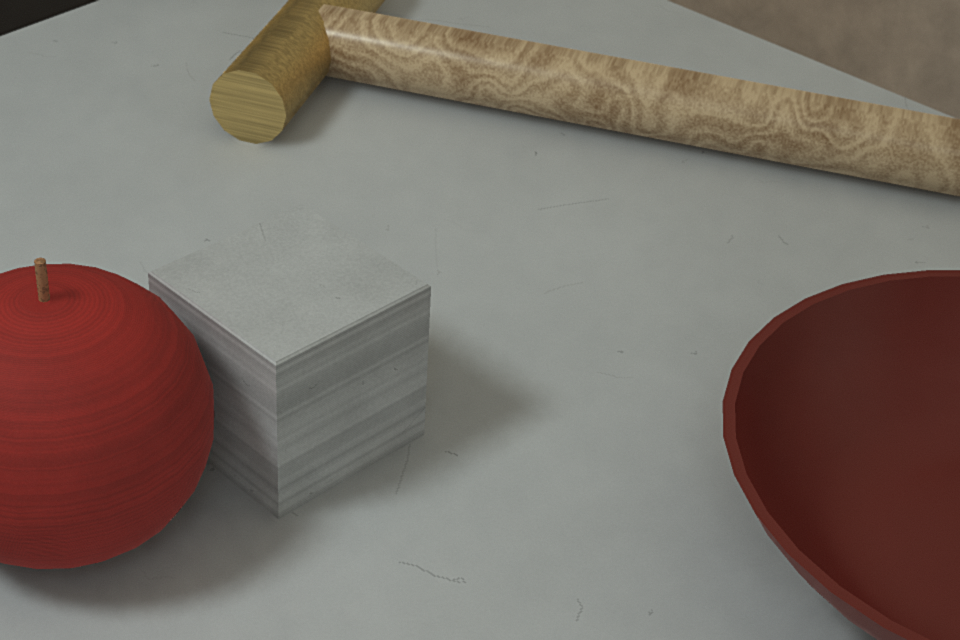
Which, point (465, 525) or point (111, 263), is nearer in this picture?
point (465, 525)

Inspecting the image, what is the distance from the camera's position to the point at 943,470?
441 mm

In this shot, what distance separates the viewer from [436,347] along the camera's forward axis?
47.8 cm

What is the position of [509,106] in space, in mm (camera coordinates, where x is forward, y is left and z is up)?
(580, -10, 73)

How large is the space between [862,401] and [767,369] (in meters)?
0.04

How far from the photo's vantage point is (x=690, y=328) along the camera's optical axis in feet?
1.61

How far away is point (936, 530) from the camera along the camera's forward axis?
42.2 cm

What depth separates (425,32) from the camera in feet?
1.90

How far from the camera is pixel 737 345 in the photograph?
487 mm

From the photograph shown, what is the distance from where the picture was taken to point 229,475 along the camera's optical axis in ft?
1.40

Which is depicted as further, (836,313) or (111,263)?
(111,263)

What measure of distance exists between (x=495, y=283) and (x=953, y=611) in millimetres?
170

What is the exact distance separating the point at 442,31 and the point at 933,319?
208 millimetres

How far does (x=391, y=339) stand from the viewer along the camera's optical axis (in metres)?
0.42

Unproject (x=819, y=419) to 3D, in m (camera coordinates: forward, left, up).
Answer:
(0.438, -0.088, -0.026)

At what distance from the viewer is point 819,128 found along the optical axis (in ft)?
1.81

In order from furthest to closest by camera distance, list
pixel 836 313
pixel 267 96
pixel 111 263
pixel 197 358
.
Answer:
pixel 267 96
pixel 111 263
pixel 836 313
pixel 197 358

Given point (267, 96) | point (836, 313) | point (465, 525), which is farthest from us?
point (267, 96)

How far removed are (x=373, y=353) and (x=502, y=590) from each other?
65 mm

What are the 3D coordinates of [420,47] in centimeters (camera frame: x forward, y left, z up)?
(57.8, 2.0, 9.3)

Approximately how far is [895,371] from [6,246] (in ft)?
0.85

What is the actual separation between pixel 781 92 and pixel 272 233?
8.08 inches

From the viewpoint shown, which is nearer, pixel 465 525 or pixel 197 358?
pixel 197 358
